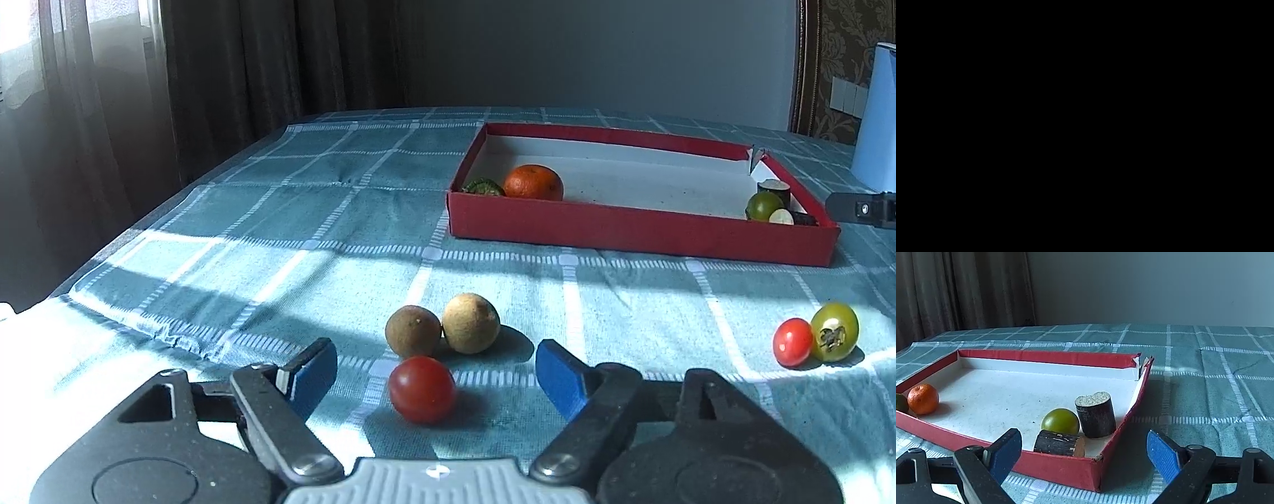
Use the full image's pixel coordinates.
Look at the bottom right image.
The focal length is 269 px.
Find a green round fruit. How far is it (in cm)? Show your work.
Pixel: (1060, 421)
Edge pixels: (1042, 419), (1079, 423)
Span in the image = sqrt((1079 - 1042)^2 + (423 - 419)^2) = 37 px
Real span: about 3.2 cm
Depth = focal length * real span / span in the image = 269 * 3.2 / 37 = 23.3 cm
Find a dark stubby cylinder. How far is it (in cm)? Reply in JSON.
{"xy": [1096, 416], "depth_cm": 23.8}
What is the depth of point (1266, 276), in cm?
77.9
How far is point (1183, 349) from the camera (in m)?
0.426
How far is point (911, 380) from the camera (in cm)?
34.1
